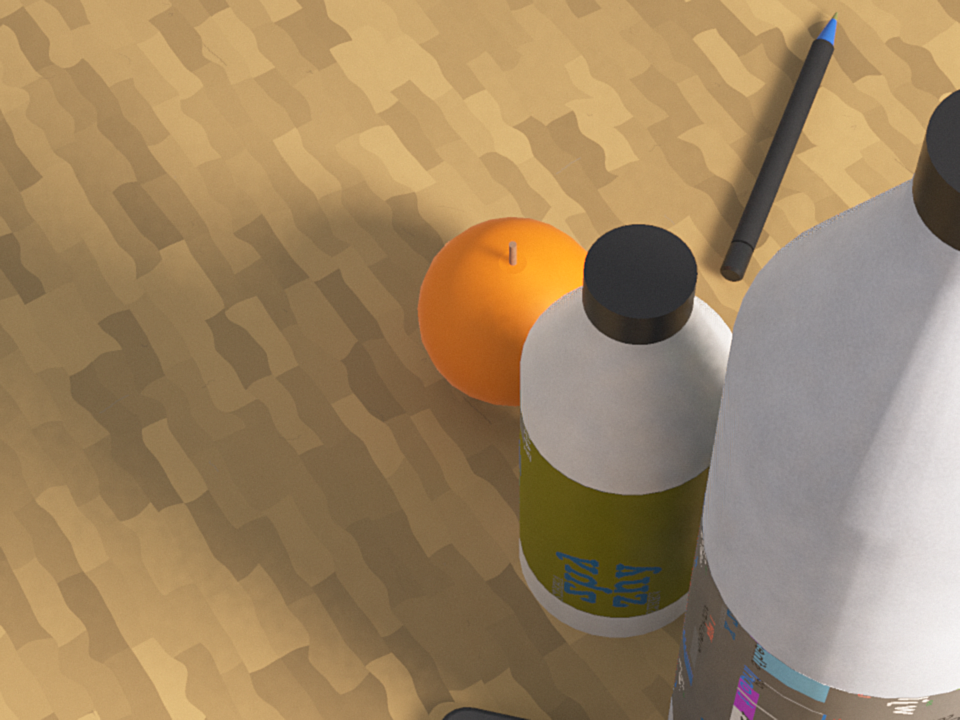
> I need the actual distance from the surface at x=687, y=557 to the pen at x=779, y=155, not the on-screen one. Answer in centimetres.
19 cm
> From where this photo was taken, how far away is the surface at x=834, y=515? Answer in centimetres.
43 cm
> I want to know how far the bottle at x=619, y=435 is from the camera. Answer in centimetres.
57 cm
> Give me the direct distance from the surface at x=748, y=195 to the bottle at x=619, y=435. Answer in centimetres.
22 cm
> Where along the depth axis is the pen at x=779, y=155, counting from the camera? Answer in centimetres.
76 cm
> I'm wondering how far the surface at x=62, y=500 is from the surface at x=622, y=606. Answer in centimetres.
19 cm
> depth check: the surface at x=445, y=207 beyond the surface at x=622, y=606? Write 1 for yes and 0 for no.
1
